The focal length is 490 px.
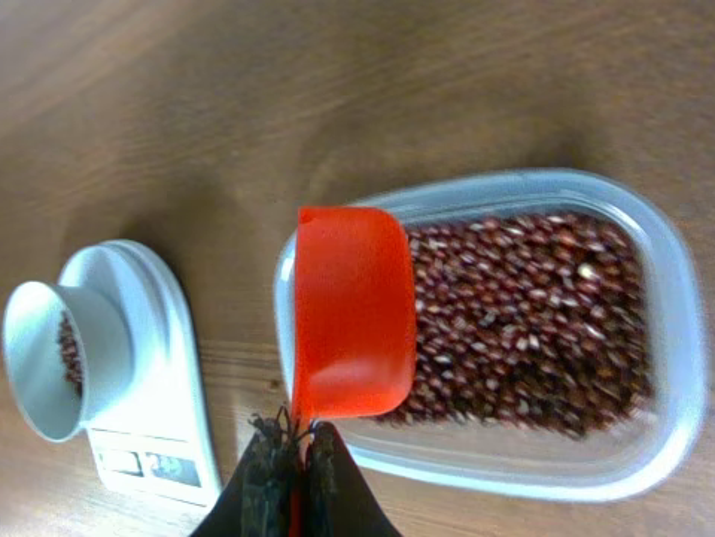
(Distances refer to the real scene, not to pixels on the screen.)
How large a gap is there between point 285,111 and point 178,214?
12.6 centimetres

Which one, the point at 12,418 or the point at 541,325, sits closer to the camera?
the point at 541,325

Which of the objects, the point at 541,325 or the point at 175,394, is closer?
the point at 541,325

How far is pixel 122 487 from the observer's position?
0.415m

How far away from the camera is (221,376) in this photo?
36.2cm

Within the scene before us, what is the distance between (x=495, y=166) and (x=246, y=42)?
0.632ft

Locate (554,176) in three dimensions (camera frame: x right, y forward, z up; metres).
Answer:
(0.067, 0.173, 0.031)

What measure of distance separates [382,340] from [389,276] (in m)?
0.014

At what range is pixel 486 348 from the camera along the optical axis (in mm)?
226

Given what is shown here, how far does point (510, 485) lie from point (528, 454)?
1.7cm

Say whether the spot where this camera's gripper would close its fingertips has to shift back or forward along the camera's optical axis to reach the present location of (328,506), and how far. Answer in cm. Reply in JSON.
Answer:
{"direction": "back", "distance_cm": 3.4}

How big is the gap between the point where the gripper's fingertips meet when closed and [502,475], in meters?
0.125

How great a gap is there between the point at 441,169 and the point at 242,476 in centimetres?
22.4

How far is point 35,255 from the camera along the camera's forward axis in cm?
49.0

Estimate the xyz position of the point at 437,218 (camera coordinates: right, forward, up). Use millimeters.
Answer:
(35, 222, 22)

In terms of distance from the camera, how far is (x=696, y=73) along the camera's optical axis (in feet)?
0.694

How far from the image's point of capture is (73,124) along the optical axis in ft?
1.424

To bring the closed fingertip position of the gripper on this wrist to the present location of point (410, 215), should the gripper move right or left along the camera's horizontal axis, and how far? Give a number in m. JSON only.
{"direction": "right", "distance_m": 0.032}

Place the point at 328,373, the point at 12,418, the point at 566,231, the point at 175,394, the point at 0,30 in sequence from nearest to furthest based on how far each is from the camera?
the point at 328,373 → the point at 566,231 → the point at 175,394 → the point at 0,30 → the point at 12,418

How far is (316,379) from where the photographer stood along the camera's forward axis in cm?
10.1

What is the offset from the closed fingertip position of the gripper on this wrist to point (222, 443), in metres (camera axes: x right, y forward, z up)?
(-0.094, 0.273, -0.102)

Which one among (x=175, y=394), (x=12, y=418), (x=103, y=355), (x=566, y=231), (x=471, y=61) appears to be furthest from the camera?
(x=12, y=418)

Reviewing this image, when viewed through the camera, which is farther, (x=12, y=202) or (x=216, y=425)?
(x=12, y=202)

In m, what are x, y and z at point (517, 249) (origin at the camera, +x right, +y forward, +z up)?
(0.068, 0.216, 0.008)

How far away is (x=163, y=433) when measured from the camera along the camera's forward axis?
369mm

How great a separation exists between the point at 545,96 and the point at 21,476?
681 mm

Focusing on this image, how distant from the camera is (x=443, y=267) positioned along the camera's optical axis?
0.230 m
